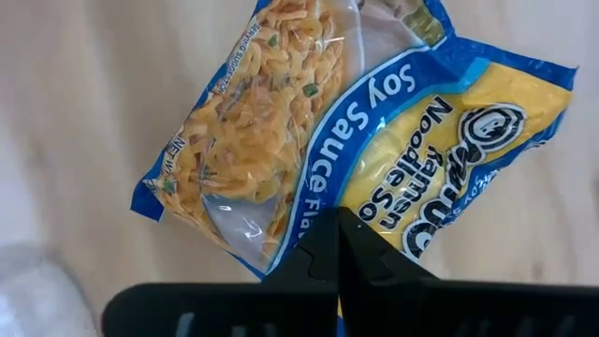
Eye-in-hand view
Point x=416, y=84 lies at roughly four inches from the camera.
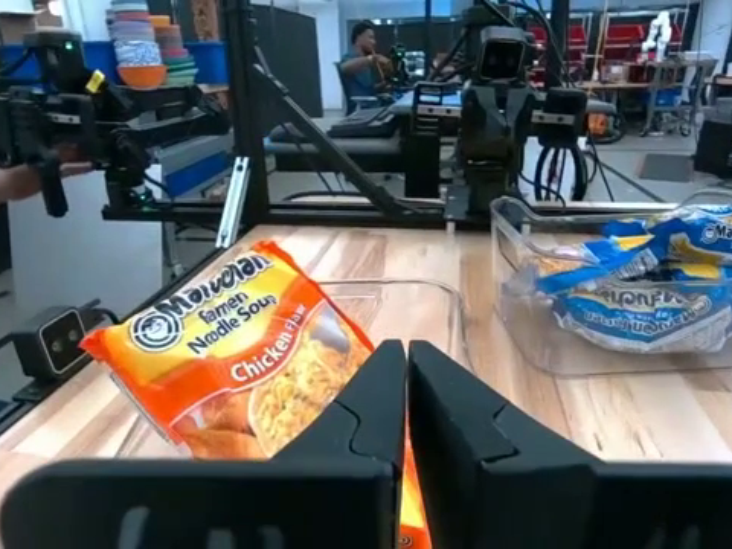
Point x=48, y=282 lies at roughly seventy-three inches from the camera.
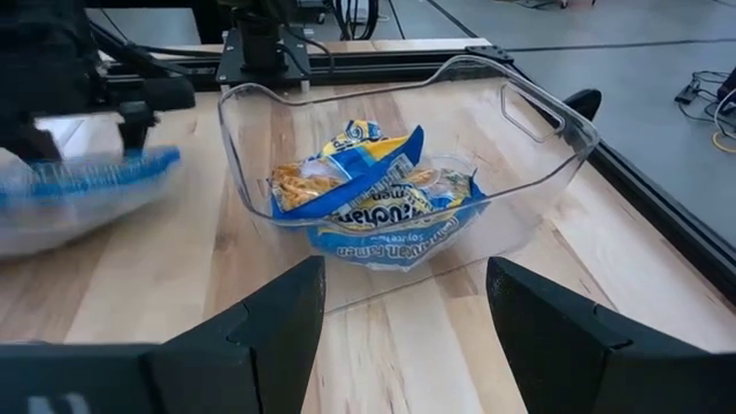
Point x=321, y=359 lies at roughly ten inches from the camera.
